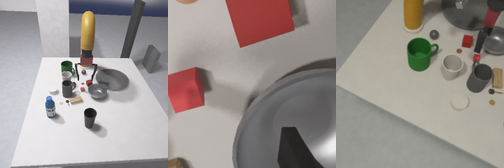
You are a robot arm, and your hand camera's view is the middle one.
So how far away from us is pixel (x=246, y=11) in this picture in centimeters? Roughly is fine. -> 19 centimetres
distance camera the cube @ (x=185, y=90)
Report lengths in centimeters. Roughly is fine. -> 22 centimetres
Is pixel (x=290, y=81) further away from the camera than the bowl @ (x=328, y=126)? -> no
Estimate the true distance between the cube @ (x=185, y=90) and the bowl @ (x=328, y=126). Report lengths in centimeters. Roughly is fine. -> 13 centimetres
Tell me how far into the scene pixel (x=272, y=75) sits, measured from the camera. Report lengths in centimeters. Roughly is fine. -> 26 centimetres
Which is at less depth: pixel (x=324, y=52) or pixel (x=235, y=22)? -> pixel (x=235, y=22)
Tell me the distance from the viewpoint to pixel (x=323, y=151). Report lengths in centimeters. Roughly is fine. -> 29 centimetres
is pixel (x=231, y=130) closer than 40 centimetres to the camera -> yes
